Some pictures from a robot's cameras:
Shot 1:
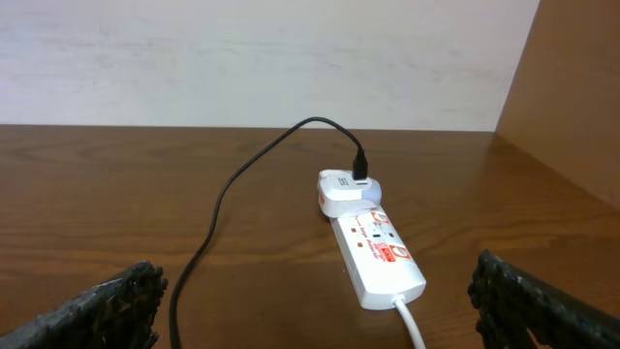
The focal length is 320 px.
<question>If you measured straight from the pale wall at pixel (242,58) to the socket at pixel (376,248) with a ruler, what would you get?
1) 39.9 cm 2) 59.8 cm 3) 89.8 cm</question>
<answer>1</answer>
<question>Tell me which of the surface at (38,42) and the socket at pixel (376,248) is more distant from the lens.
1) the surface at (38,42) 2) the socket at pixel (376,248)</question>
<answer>1</answer>
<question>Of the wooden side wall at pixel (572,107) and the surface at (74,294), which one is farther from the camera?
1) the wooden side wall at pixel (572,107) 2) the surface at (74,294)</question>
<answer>1</answer>
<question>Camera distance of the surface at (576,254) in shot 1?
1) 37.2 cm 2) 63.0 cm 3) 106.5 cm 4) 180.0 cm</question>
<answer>1</answer>
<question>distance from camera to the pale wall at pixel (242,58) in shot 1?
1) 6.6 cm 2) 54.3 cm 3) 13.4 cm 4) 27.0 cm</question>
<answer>2</answer>
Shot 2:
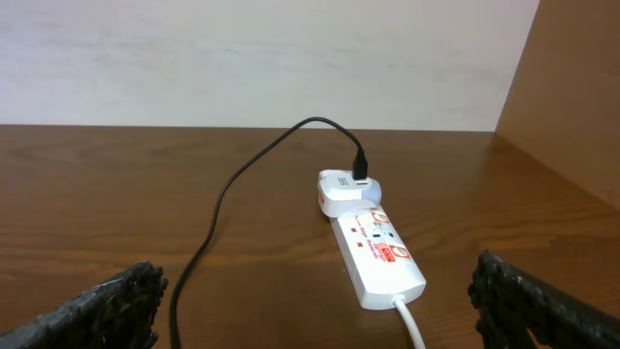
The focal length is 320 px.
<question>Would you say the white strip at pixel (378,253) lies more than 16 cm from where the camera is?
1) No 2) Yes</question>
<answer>2</answer>
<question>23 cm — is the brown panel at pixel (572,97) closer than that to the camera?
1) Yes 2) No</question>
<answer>2</answer>
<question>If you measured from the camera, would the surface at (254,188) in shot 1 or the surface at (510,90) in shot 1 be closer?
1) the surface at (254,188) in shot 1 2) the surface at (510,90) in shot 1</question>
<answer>1</answer>
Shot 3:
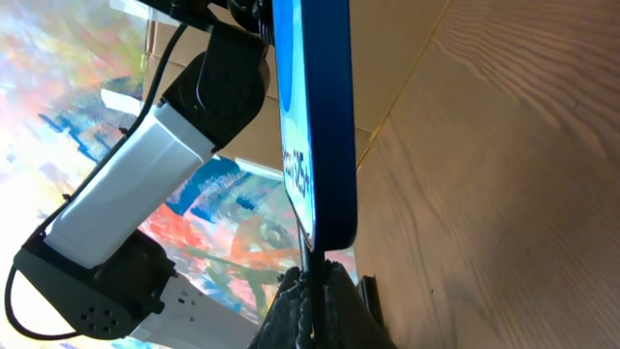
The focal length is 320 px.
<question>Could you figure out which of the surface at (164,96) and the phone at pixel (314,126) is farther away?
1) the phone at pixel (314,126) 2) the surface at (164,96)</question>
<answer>2</answer>
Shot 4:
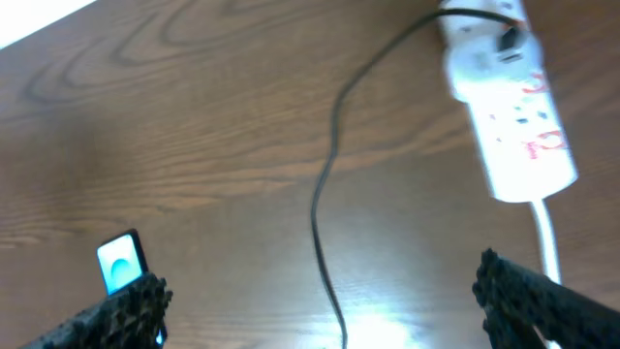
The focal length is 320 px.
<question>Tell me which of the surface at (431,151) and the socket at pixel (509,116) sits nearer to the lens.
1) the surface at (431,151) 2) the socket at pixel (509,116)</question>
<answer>2</answer>
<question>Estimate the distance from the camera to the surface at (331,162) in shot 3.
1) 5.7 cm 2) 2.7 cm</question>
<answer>1</answer>
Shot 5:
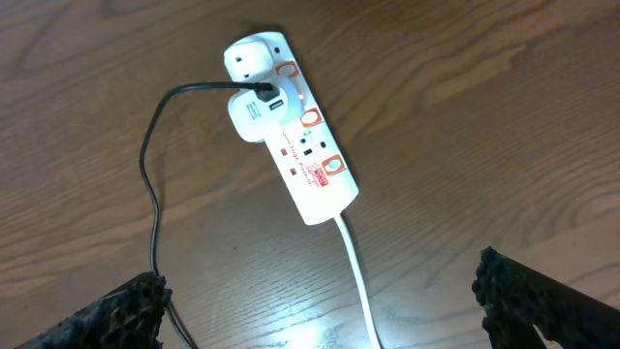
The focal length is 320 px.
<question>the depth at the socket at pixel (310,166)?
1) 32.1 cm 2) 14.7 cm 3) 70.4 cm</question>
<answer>1</answer>
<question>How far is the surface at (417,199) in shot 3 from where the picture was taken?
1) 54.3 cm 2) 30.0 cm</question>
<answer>1</answer>
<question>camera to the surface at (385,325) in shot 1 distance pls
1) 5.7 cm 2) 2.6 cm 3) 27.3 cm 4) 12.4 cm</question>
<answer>3</answer>
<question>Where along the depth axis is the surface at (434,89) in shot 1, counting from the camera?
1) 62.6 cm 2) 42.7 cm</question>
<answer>1</answer>
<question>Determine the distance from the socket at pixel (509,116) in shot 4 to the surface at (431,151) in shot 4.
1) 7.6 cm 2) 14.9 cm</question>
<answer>1</answer>
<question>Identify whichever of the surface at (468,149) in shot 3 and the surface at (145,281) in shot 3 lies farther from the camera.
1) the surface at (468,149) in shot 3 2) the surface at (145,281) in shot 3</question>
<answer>1</answer>
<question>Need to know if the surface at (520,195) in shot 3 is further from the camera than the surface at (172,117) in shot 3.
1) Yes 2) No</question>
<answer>1</answer>
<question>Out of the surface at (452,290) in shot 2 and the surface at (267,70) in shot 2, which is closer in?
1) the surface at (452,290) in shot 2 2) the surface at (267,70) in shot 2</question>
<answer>1</answer>
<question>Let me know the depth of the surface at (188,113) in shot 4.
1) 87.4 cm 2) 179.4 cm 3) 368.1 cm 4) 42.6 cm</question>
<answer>4</answer>
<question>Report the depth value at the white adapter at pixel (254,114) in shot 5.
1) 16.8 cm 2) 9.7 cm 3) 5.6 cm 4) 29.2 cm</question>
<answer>4</answer>
